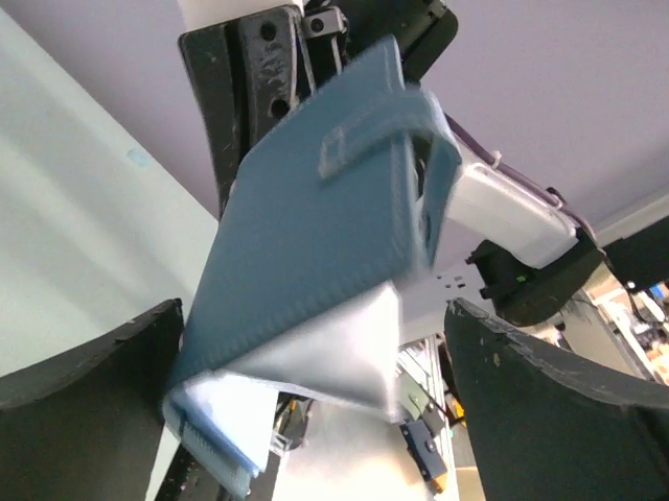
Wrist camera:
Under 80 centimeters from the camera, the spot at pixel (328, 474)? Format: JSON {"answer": true}
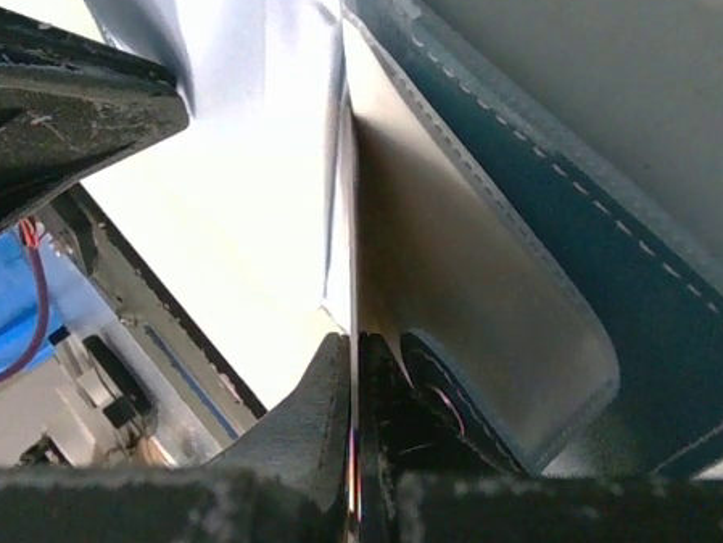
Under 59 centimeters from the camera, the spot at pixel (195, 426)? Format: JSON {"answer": true}
